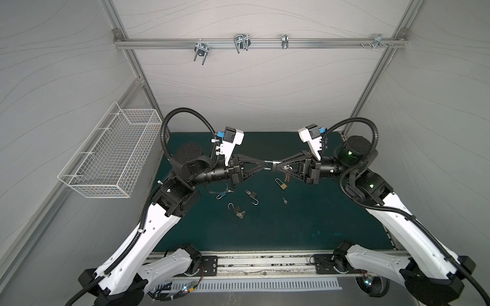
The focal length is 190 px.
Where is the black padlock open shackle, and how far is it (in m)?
(253, 194), 0.950 m
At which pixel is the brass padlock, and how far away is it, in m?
(283, 186), 0.978 m
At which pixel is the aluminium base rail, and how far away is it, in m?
(319, 260), 0.768 m
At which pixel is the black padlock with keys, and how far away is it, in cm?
(240, 214), 88.5 cm
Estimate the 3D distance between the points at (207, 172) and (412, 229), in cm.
48.2
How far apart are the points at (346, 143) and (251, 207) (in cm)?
60.4
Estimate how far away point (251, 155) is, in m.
0.512
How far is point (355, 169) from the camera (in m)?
0.450
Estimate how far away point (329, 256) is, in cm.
77.8
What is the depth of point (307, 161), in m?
0.477
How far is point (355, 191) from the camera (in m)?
0.452
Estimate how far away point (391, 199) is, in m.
0.444
